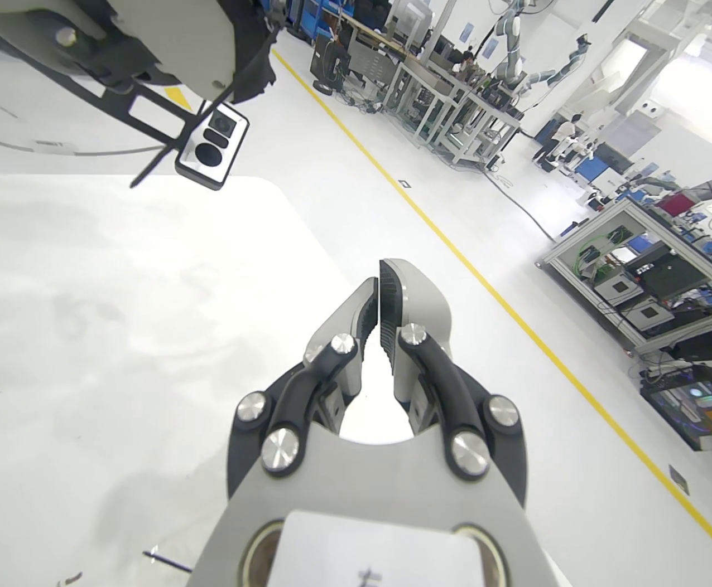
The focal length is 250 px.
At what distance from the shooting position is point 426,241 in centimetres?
200.1

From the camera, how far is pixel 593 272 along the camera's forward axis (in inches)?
91.23

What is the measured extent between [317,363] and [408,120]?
4492 mm

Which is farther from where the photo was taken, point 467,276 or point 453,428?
point 467,276

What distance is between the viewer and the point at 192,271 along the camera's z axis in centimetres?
40.2

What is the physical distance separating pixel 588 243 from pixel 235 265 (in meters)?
3.139

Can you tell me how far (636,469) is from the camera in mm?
1434

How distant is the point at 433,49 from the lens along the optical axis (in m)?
3.266

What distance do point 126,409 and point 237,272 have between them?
0.694ft

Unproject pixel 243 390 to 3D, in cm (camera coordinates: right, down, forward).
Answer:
(-14.1, 12.1, 34.1)

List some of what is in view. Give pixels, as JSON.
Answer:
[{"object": "tie", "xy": [150, 168]}]

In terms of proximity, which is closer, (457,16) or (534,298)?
(534,298)

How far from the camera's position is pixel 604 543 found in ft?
3.652

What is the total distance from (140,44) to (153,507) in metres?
0.353

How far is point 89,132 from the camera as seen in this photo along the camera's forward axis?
1.308 m

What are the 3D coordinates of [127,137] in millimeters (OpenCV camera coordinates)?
(-1215, -844, 1390)

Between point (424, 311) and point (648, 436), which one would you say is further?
point (648, 436)

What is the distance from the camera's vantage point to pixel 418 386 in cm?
8.1
